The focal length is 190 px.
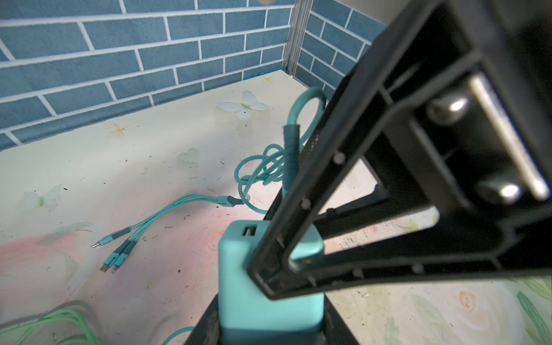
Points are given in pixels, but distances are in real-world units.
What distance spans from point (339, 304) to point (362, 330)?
3.6 centimetres

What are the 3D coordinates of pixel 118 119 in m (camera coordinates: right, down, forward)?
(-0.281, -0.122, 0.363)

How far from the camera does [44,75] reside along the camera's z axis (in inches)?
11.43

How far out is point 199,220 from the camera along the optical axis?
0.920ft

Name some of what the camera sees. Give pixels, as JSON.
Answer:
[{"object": "teal charger block", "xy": [238, 287]}]

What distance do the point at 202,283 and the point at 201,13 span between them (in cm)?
45.2

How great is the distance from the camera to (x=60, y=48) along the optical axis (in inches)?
11.16

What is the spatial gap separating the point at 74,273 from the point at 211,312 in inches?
9.78

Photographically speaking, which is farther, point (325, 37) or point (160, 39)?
point (325, 37)

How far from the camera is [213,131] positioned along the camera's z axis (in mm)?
387

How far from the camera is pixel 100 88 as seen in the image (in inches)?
13.63

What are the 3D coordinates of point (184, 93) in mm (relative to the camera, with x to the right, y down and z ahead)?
(-201, -213, 460)

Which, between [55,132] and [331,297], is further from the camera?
[55,132]

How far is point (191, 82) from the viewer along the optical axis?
1.495ft

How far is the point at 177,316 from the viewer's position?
0.703 ft

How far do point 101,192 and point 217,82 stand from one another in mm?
360

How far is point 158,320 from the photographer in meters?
0.21

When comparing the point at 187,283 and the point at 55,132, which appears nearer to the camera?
the point at 187,283
